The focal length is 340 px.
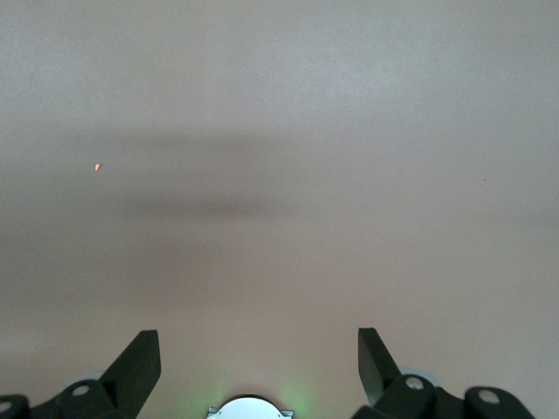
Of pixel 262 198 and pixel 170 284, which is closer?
pixel 262 198

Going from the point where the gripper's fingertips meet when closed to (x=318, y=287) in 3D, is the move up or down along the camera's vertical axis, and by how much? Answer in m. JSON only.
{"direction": "down", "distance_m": 0.085}

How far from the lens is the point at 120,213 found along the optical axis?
599 mm

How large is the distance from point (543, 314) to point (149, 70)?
84.0cm

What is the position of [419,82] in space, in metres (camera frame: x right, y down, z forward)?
(0.216, -0.201, 0.526)

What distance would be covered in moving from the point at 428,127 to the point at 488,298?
1.159 ft

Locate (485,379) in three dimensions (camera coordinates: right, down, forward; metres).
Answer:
(0.425, 0.352, 0.699)

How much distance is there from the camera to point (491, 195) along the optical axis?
1.900ft

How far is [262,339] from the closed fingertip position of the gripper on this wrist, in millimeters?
549

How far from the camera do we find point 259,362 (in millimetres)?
694

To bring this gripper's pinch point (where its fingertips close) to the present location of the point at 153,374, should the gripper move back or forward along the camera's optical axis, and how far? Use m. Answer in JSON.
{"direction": "back", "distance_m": 0.021}

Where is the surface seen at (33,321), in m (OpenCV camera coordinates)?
(-0.497, 0.222, 0.671)

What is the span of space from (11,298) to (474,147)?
89.7 cm

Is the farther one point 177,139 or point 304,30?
point 177,139

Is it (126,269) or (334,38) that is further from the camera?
(126,269)

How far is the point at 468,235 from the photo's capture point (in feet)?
1.976

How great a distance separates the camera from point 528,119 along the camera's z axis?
540 millimetres

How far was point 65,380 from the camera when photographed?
717 millimetres

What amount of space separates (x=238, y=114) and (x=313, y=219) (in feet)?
0.713

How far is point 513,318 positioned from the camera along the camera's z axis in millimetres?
653

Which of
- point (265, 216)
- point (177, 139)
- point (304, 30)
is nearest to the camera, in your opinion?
point (304, 30)

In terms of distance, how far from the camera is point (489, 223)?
23.41 inches

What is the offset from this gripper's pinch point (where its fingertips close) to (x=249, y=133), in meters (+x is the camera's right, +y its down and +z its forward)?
(-0.042, -0.186, 0.390)

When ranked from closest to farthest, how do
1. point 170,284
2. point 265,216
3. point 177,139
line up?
1. point 177,139
2. point 265,216
3. point 170,284

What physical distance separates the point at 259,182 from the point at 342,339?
356mm

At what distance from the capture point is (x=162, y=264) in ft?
2.061

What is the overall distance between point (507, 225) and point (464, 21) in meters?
0.349
